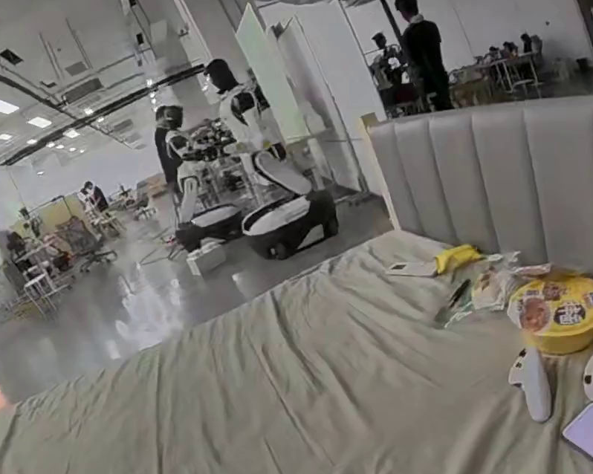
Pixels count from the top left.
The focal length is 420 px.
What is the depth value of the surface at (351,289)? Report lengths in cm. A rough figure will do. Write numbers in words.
One hundred twelve centimetres.

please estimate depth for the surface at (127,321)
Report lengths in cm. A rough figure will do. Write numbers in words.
Three hundred twenty-seven centimetres.

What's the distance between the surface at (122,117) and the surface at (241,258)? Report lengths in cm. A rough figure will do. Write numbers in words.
Four hundred ninety-three centimetres.

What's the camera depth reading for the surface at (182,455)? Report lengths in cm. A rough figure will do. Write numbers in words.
Sixty-seven centimetres.

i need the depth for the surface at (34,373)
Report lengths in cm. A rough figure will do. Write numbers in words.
Two hundred eighty-six centimetres.

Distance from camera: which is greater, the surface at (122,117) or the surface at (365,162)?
The surface at (122,117).

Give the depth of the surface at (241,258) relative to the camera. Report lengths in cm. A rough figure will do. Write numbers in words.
Three hundred sixty-seven centimetres.

